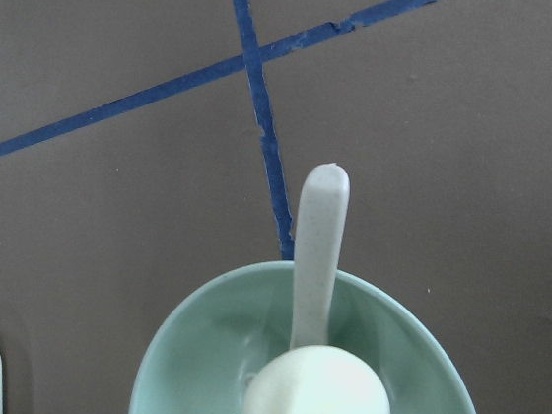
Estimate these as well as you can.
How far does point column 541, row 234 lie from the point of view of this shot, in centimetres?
20.3 centimetres

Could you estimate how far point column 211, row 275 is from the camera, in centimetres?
25.3 centimetres

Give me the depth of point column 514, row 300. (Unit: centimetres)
20.4 centimetres

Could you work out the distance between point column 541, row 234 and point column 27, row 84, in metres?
0.329 metres

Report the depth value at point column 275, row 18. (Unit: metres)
0.259 metres

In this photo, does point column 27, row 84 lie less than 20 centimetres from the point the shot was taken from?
no

